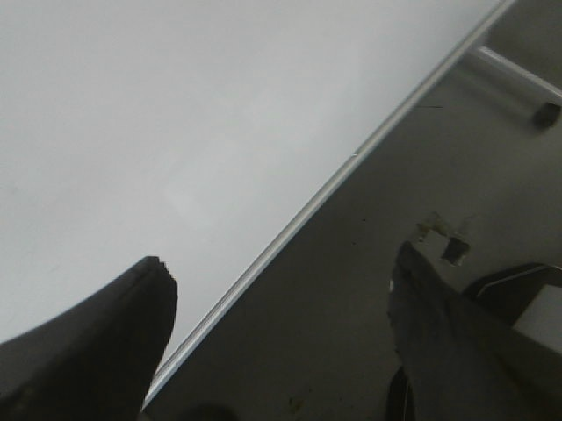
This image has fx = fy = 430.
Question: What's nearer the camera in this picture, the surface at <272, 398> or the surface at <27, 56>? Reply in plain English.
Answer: Of the surface at <272, 398> and the surface at <27, 56>, the one in front from the camera's view is the surface at <27, 56>.

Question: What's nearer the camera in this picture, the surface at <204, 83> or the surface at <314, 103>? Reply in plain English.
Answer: Of the surface at <204, 83> and the surface at <314, 103>, the one in front from the camera's view is the surface at <204, 83>.

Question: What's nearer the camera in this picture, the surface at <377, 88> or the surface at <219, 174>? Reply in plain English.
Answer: Of the surface at <377, 88> and the surface at <219, 174>, the one in front from the camera's view is the surface at <219, 174>.

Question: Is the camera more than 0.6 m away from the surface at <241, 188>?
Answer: nope

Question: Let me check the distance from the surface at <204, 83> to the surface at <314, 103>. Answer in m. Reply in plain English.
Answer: The direct distance between the surface at <204, 83> and the surface at <314, 103> works out to 0.118 m.

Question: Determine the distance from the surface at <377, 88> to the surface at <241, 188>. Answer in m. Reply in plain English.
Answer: From the surface at <377, 88> to the surface at <241, 188> it is 0.183 m.

